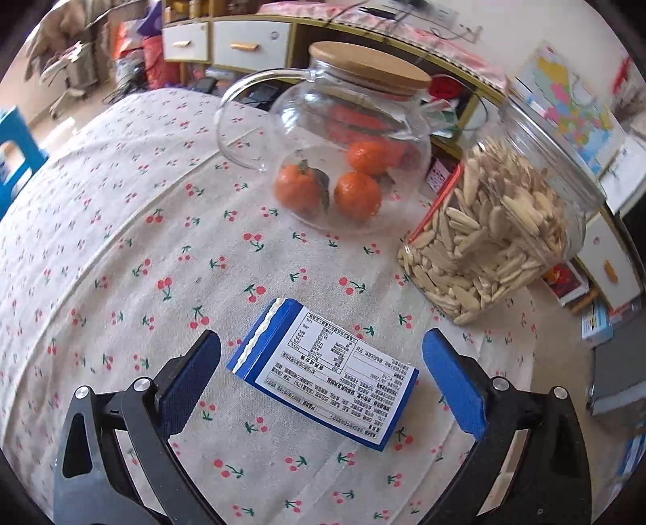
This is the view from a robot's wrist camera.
From the viewpoint of this photo, the wooden lid near x=370, y=66 is 110 mm away.
Point x=175, y=87 sits 887 mm from the camera.
Looking through the camera, point x=466, y=211 is about 126 mm away.
From the wooden lid near x=370, y=66 to point x=175, y=87 it is 1383 mm.
The 3D distance between point x=194, y=184 and point x=466, y=211 comes to 219 mm.
